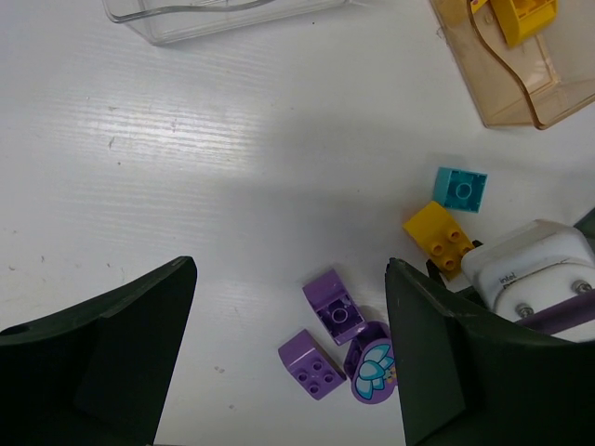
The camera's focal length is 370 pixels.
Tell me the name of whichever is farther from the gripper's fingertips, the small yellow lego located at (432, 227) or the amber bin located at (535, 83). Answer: amber bin
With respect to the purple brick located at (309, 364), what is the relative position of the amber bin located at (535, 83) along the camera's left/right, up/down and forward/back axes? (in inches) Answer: right: 7.3, up: 9.2, back: 0.6
